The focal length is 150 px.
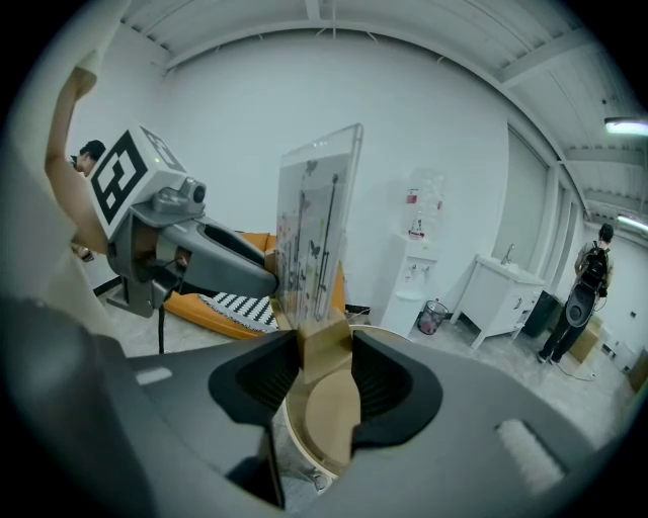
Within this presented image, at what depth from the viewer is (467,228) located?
1060 mm

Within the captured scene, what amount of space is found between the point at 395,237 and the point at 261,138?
1.287 metres

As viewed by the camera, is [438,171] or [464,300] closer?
[438,171]

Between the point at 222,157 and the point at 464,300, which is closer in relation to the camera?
the point at 222,157

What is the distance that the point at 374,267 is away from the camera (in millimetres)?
1238

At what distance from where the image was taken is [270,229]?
119.0 cm

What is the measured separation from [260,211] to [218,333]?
3.222ft

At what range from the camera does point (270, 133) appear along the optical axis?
3.148 feet

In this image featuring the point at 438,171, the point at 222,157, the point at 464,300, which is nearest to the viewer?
the point at 438,171

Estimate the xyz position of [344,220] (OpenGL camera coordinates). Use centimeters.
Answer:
(0.8, 1.6, -6.6)

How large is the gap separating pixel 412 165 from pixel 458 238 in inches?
29.37

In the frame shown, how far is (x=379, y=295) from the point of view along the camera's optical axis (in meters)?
1.183

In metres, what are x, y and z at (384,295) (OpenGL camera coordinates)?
(0.438, -0.299, -1.090)

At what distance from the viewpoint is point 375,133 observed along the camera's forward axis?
92.1cm

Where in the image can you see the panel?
[318, 223]

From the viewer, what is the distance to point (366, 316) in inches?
53.35

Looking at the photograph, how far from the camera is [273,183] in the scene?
1.080 m

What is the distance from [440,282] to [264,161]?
1857 mm
